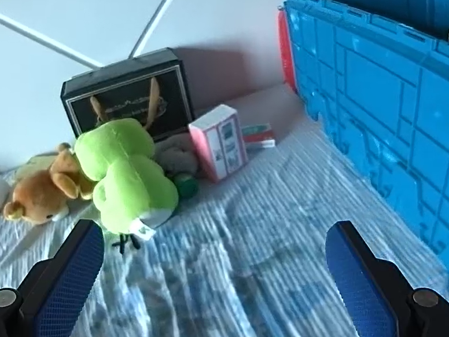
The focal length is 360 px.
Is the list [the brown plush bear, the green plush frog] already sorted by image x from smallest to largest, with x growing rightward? yes
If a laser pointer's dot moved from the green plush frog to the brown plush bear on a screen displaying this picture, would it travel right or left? left
